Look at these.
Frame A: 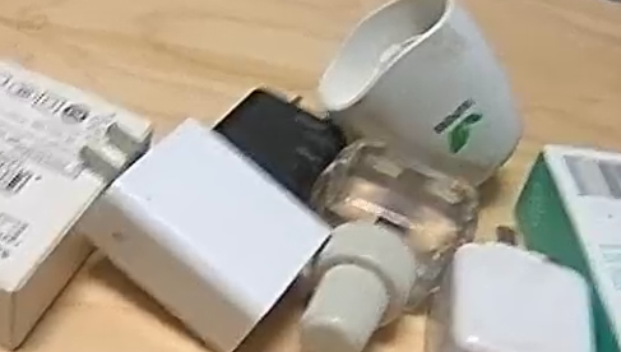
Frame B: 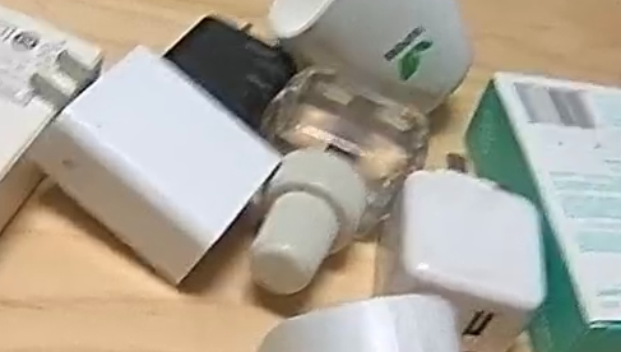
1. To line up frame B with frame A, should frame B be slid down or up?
down
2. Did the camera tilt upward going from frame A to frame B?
no
